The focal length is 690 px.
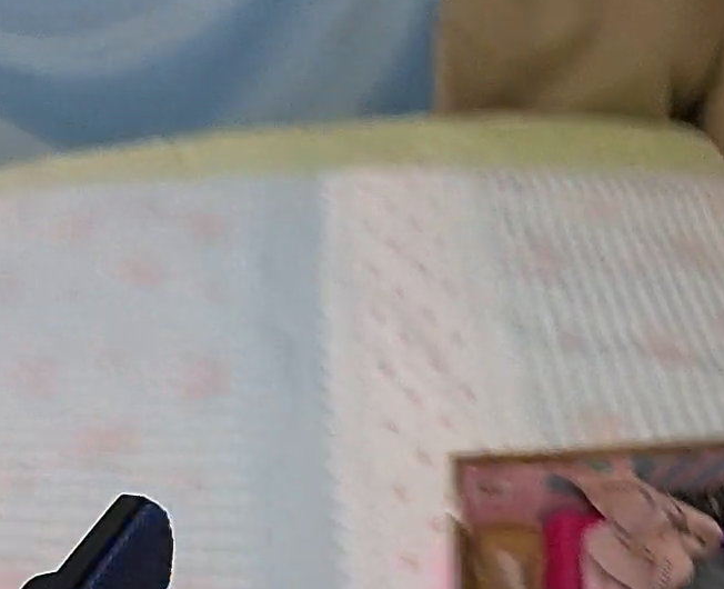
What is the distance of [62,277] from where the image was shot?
0.63 m

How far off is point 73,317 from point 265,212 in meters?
0.21

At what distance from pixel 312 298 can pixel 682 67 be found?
0.55 meters

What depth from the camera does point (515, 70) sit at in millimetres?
802

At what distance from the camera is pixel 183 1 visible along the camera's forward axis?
863 mm

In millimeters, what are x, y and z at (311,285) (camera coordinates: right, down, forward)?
(-45, -9, 605)

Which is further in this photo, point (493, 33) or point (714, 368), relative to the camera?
point (493, 33)

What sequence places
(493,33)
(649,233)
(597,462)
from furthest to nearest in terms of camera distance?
(493,33) > (649,233) > (597,462)

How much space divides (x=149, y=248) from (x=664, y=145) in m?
0.59

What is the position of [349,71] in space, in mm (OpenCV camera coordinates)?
(-25, -328, 969)

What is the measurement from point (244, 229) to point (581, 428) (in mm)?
366

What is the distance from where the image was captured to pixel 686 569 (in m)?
0.34

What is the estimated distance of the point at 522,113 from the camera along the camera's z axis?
83.5cm

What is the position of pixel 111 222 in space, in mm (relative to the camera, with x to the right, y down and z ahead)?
(-263, -76, 677)

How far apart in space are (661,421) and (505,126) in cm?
41.7

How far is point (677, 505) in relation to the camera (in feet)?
1.18

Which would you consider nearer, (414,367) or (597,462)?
(597,462)

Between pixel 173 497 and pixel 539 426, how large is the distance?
0.914 feet

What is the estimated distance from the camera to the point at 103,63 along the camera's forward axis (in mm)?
904

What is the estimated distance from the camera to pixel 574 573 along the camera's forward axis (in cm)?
36.8

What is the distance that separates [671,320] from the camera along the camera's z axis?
56.0 cm

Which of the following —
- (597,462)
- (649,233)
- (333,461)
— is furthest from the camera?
(649,233)

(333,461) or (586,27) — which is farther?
(586,27)
